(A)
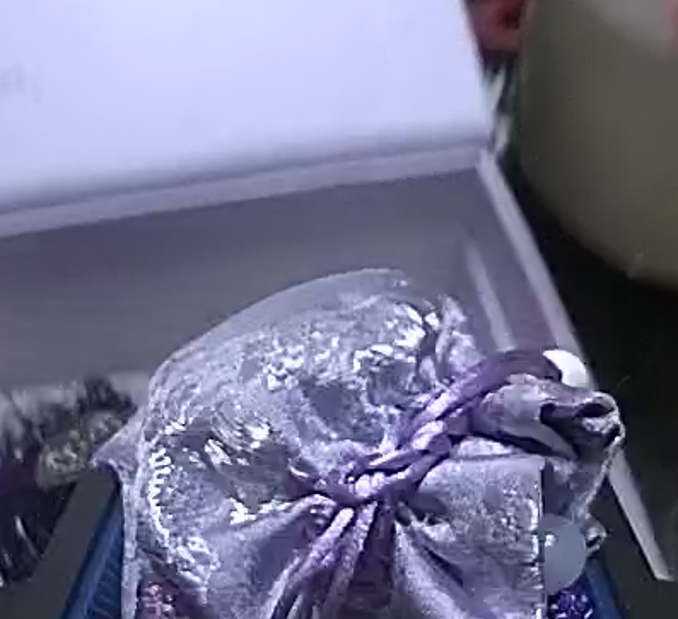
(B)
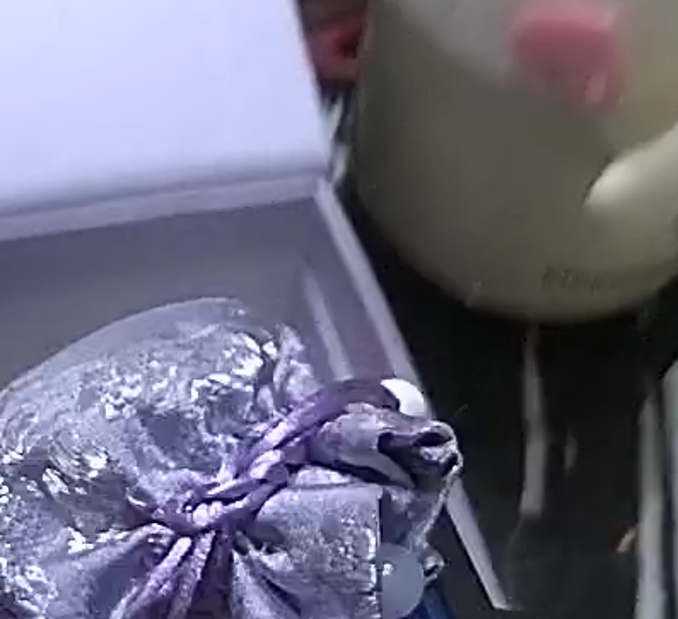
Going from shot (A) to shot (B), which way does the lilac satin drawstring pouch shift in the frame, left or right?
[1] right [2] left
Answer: 2
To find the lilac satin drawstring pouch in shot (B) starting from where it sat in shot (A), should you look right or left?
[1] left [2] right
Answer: 1
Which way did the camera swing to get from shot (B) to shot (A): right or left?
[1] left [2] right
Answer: 1
